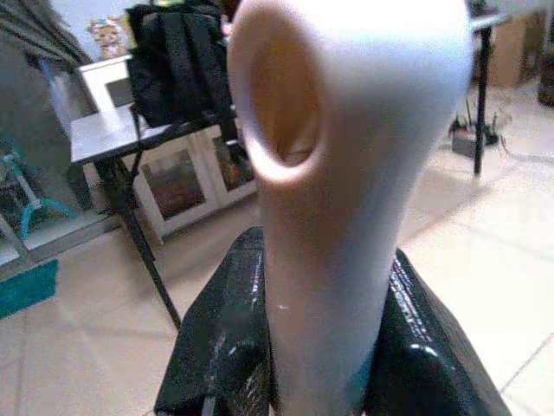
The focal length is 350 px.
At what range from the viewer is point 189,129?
89.1cm

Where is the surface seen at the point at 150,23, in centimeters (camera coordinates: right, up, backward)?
(-28.6, 40.6, -76.6)

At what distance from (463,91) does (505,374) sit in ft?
3.45

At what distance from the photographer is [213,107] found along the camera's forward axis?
85.2 cm

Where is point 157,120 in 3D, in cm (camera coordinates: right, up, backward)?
(-31.4, 23.0, -90.0)

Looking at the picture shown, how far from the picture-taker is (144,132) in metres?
0.89

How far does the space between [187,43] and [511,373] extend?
3.573 feet

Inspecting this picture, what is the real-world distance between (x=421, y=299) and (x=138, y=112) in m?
0.95

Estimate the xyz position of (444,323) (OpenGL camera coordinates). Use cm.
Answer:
(2.8, -1.9, -6.1)

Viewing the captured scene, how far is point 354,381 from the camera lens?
2.45 inches

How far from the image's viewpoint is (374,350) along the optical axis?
62 mm

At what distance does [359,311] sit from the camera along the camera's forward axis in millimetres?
55

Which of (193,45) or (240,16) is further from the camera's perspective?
(193,45)

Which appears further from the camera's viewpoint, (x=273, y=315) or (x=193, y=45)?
(x=193, y=45)

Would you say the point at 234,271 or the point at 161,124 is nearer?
the point at 234,271

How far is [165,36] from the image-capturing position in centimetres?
75.8

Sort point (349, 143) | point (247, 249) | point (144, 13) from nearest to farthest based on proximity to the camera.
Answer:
point (349, 143)
point (247, 249)
point (144, 13)

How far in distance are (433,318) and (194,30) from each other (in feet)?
2.80

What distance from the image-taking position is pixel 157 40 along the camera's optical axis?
0.78 meters

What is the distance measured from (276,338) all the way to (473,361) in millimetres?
33

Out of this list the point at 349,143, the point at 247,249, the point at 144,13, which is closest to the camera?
the point at 349,143

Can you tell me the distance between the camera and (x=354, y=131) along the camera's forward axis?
4.8 cm
